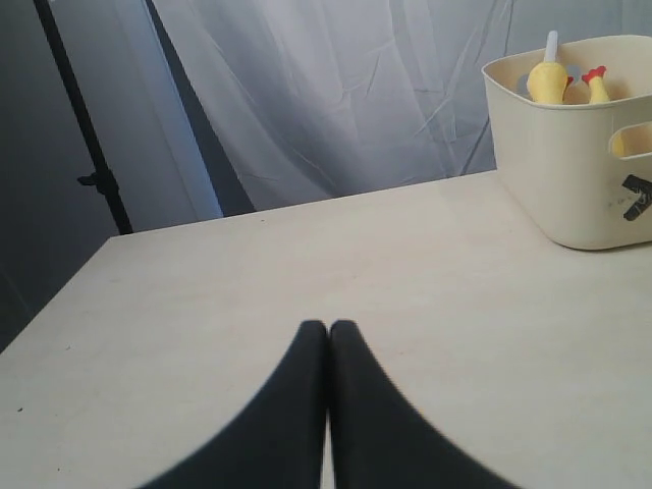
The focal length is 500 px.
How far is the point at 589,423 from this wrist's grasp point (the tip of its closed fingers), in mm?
269

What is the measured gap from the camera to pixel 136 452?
374 mm

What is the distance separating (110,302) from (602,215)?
51.7cm

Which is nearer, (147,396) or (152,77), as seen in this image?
(147,396)

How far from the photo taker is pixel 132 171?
1001 mm

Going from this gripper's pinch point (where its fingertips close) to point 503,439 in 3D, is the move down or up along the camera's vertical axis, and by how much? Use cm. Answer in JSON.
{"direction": "down", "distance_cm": 10.5}

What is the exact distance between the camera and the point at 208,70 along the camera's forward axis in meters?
0.853

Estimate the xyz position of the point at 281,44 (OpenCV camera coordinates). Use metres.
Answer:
(-0.067, -0.275, 0.784)

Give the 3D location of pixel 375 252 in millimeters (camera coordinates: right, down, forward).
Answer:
(55, 34, 548)

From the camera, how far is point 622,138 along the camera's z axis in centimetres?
49.6

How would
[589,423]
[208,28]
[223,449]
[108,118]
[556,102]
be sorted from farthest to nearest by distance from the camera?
[108,118] > [208,28] > [556,102] > [589,423] > [223,449]

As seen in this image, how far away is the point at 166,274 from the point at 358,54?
429 millimetres

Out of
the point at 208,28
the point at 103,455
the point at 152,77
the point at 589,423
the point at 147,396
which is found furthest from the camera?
the point at 152,77

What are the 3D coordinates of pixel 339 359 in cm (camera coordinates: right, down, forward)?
(0.3, 2.6, 9.6)

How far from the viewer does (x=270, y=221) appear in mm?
677

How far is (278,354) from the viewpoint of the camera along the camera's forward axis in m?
0.435

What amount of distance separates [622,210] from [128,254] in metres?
0.582

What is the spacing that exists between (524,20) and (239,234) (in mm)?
495

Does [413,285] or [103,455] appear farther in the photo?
[413,285]

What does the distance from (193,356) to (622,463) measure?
13.28 inches

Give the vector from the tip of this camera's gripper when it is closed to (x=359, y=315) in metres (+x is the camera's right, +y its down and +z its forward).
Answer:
(0.030, 0.054, 0.337)

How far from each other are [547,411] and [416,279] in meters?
0.181

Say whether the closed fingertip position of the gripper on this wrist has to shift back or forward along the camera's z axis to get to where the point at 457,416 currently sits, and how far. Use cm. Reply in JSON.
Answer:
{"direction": "forward", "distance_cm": 21.9}

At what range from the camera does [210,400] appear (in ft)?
1.323

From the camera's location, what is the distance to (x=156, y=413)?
1.330 ft

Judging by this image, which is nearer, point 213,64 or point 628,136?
point 628,136

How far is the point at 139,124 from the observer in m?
0.944
